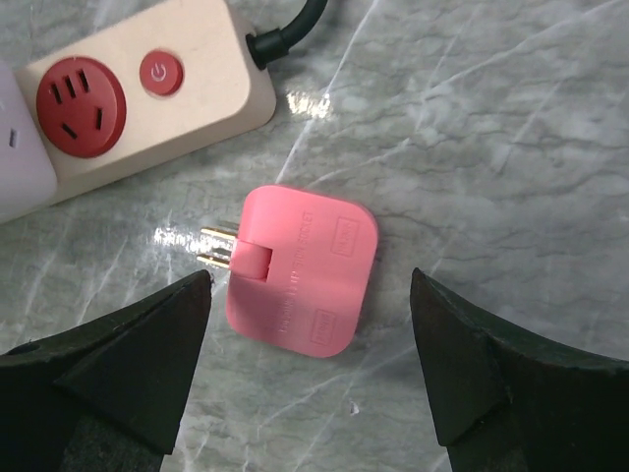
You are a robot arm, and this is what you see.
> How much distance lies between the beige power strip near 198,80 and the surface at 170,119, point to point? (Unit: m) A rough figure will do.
About 0.02 m
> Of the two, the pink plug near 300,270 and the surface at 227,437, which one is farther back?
The surface at 227,437
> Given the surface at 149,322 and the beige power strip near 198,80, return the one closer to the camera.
The surface at 149,322
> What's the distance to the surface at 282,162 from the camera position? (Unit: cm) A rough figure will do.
About 16 cm
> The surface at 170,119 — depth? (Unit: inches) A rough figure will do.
About 5 in
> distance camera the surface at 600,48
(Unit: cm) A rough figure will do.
About 14 cm
